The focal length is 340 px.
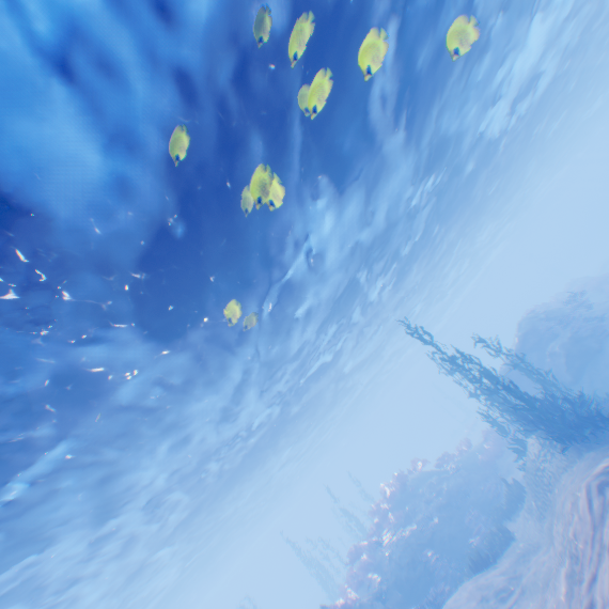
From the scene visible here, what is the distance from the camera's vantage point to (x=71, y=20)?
4.88 metres

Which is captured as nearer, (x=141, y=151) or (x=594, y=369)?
(x=141, y=151)

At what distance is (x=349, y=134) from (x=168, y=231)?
6715 mm

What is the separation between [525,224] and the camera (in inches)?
2586

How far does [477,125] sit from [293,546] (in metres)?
38.7

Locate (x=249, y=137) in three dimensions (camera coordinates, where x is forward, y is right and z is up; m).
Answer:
(8.36, -1.36, 4.11)

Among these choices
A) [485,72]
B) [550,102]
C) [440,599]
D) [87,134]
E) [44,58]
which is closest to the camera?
[44,58]

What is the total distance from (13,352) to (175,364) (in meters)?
5.05

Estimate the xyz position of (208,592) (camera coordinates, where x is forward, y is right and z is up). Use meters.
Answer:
(60.39, -17.11, -51.20)

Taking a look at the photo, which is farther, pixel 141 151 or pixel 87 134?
pixel 141 151

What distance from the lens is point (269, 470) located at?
112 ft

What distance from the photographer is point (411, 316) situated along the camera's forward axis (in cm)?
3902

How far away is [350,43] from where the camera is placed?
350 inches

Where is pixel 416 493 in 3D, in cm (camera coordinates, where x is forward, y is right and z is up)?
(2315, 745, -1265)

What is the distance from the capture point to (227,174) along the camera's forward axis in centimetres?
854

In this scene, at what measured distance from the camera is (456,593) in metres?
11.9

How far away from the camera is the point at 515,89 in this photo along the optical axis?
1936cm

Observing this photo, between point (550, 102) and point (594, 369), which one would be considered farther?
point (550, 102)

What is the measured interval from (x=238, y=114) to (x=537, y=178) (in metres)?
48.7

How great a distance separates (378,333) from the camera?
105 ft

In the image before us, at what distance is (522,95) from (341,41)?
1825 cm

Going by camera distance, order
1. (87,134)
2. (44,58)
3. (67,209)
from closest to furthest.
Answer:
1. (44,58)
2. (87,134)
3. (67,209)

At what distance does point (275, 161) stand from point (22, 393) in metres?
8.65
